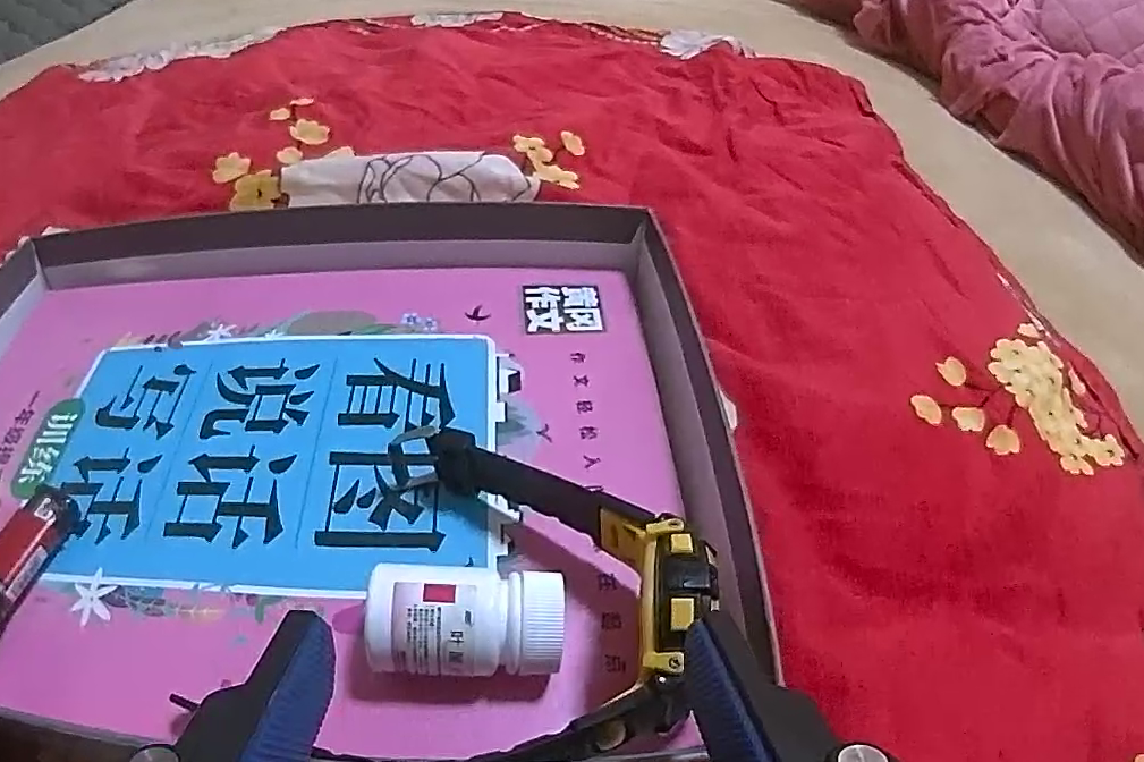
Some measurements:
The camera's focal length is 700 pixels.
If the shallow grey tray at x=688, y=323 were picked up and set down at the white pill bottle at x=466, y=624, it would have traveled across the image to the left.
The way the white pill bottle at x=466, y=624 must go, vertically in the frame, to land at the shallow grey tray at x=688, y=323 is up.
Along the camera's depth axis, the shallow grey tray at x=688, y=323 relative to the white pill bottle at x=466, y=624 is farther.
